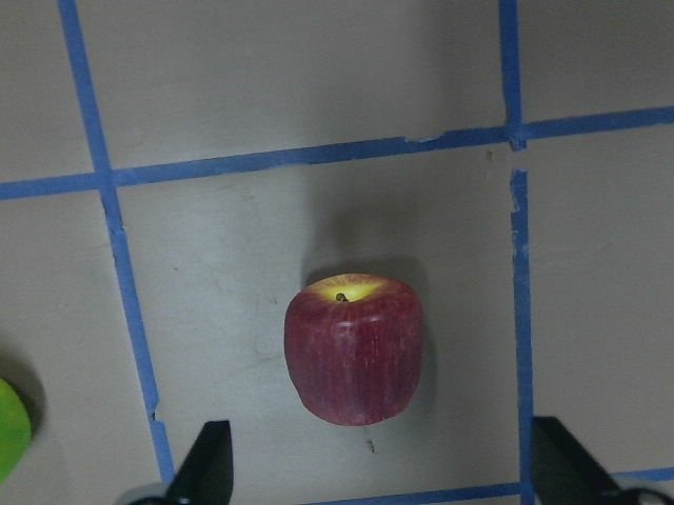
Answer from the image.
1. Measured only along the gripper's pointing direction, how far away from the fingertips is the maroon apple at column 354, row 337 in millimeters? Return JSON.
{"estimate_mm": 73}
2. Measured only along the gripper's pointing direction, how far away from the fingertips is the green apple at column 15, row 423 in millimeters? Return JSON.
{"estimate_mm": 128}
3. How far do you have to raise or lower the gripper, in its own frame, to point straight at the maroon apple at column 354, row 337 in millimeters? Return JSON. Count up as positive.
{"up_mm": 10}
4. How far does the green apple at column 15, row 423 sit to either side of the jaws in millimeters? Return JSON. Positive means left.
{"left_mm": 211}
5. For the maroon apple at column 354, row 337, what's the left/right correction for the gripper in millimeters? Return JSON. Positive means left.
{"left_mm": 6}
